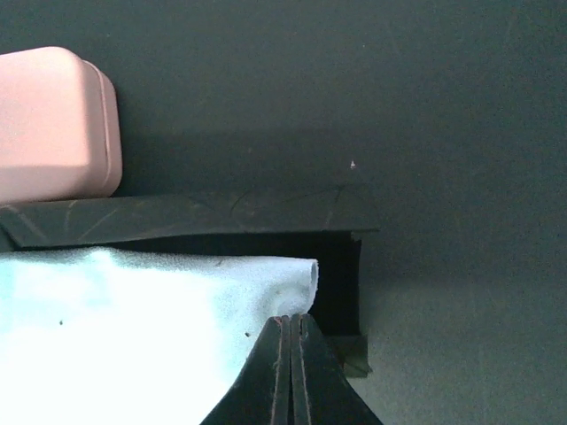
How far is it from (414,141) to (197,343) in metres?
0.13

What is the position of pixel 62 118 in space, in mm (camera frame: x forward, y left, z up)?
(145, 92, 40)

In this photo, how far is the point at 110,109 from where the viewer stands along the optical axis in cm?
16.6

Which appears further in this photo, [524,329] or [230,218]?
[524,329]

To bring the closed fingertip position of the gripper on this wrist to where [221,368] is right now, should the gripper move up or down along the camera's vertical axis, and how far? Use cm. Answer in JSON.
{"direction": "down", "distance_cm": 1.9}

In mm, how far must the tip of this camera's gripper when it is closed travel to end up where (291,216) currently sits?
33

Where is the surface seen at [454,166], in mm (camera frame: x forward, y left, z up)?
(158, -80, 22)

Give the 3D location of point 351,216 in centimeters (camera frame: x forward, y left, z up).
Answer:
(10.1, -2.1, -0.1)

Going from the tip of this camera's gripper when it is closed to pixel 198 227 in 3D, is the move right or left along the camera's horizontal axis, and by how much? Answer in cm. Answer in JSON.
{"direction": "left", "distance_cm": 2.5}

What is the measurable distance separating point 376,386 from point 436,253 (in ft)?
0.21

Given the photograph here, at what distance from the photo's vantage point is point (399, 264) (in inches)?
6.15

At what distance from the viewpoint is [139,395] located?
118mm

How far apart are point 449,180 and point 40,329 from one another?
6.89 inches

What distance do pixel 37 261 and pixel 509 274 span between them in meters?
0.19

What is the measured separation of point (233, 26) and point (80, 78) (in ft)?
0.26

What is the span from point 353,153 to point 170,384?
4.79 inches

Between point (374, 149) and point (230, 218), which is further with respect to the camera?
point (374, 149)

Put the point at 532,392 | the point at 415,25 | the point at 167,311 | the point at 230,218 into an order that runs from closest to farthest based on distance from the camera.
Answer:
the point at 230,218
the point at 167,311
the point at 532,392
the point at 415,25

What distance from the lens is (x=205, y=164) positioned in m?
0.17

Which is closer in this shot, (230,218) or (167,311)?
(230,218)

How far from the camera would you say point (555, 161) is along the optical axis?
15.4 centimetres

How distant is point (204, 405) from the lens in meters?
0.12

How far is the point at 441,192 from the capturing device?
158 mm

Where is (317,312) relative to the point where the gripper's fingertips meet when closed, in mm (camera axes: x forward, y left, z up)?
(56, -14, -10)

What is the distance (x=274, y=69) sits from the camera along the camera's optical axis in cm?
17.1

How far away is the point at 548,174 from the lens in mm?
154

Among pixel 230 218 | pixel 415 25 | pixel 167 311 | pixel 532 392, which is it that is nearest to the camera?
pixel 230 218
